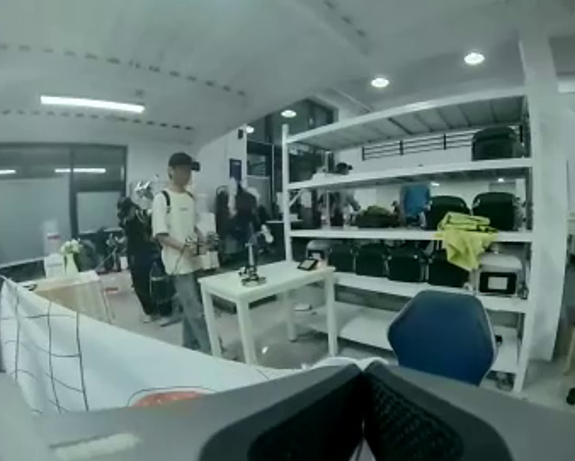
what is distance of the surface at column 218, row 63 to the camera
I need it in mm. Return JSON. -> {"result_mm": 2651}
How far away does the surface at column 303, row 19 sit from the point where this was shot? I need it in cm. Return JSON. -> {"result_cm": 189.4}
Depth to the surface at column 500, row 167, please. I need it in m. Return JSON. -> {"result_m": 1.043}
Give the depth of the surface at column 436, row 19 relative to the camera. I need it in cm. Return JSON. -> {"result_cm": 157.7}
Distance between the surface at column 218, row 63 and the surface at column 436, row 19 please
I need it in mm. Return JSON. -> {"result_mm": 2224}
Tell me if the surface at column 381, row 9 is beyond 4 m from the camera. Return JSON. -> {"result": false}
